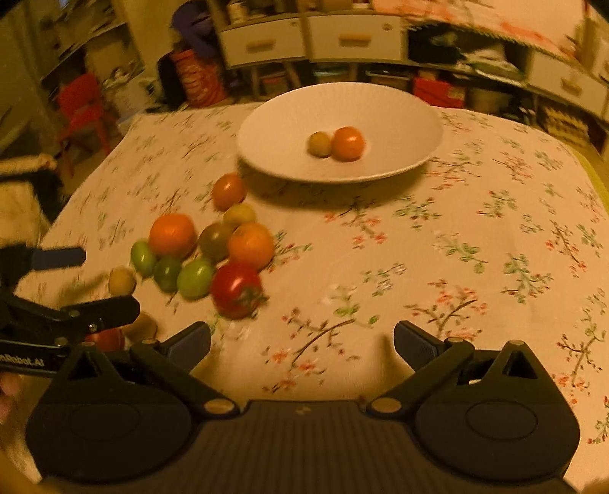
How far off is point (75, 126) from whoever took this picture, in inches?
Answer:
41.4
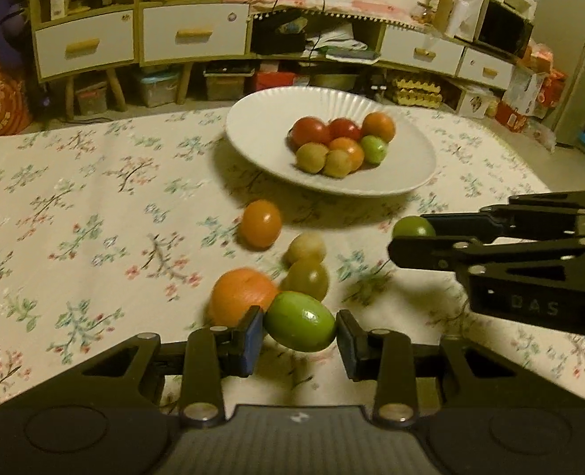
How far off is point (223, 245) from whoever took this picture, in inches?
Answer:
9.3
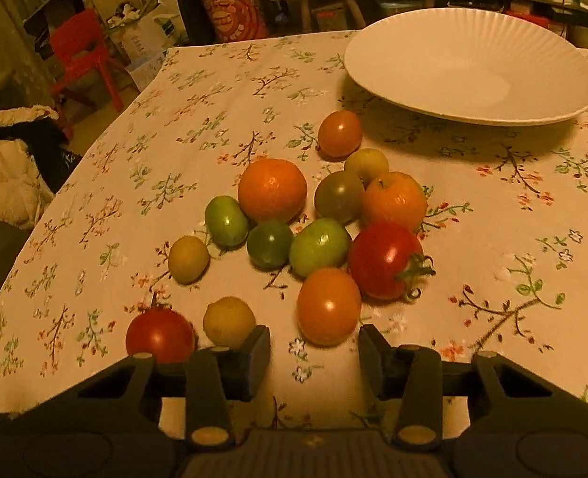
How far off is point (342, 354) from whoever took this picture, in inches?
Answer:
6.3
